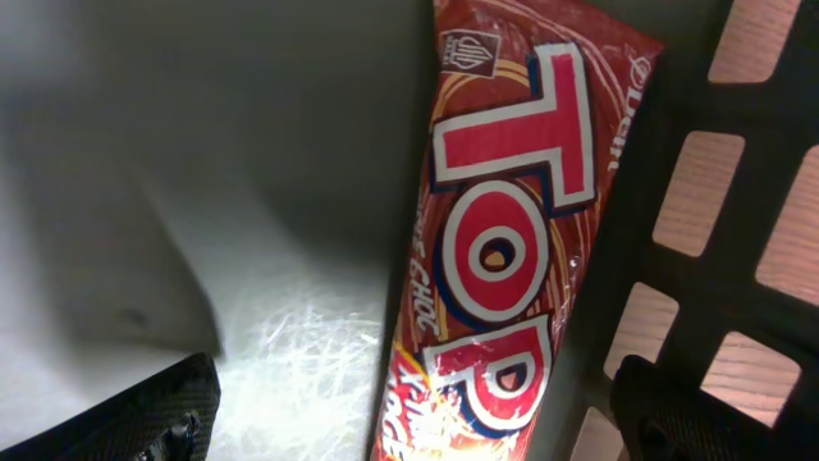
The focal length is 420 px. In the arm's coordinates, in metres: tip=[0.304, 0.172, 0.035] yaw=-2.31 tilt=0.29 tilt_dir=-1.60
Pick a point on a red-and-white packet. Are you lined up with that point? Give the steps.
Red-and-white packet: pixel (547, 65)
Going straight down, the gripper lands at: (406, 370)
Gap right in the image ≈ 0.029 m
Gap up in the image ≈ 0.067 m
Image right, in the arm's axes = (cos(yaw), sin(yaw)) = (cos(-2.31), sin(-2.31)) = (-0.674, -0.739)
Image up, in the arm's axes = (-sin(yaw), cos(yaw)) = (0.739, -0.674)
Move = gap right * image right + gap up * image up = 0.029 * (-0.674, -0.739) + 0.067 * (0.739, -0.674) = (0.030, -0.067) m
Target = tip + move = (0.304, 0.172) + (0.030, -0.067) = (0.334, 0.105) m
Distance to move = sqrt(0.030^2 + (-0.067)^2) = 0.073 m
Lined up (within 0.02 m)? 0.073 >= 0.02, so no
